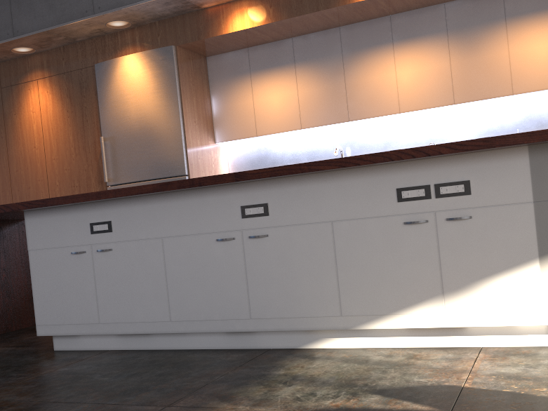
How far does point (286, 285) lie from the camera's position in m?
3.25

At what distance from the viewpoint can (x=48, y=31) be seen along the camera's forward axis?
19.9 feet

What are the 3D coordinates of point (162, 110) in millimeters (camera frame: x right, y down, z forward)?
(-1068, -909, 5998)

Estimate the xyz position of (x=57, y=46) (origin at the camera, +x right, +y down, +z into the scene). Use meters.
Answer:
(-2.25, -1.65, 6.56)

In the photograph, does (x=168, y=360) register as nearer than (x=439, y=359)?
No

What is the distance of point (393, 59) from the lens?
5.66 meters

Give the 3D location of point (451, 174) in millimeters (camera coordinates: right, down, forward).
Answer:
(826, -142, 2880)

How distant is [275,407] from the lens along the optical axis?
230 cm

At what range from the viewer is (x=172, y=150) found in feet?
19.6

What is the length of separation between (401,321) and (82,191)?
4.43 m

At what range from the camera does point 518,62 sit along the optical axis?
17.1 feet

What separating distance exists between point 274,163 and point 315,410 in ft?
14.4

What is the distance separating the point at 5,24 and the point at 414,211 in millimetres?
5001

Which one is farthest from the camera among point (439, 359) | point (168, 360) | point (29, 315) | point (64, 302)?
point (29, 315)

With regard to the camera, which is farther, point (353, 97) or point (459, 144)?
point (353, 97)

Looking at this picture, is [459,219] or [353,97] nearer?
[459,219]

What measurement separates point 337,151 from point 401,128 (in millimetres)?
646

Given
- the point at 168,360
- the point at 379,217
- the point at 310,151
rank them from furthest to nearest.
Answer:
the point at 310,151, the point at 168,360, the point at 379,217

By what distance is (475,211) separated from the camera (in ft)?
9.31

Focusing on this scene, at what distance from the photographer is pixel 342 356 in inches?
118

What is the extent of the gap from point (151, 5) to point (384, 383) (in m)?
4.32

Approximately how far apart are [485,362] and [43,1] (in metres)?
5.29

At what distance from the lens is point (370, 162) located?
2921 millimetres
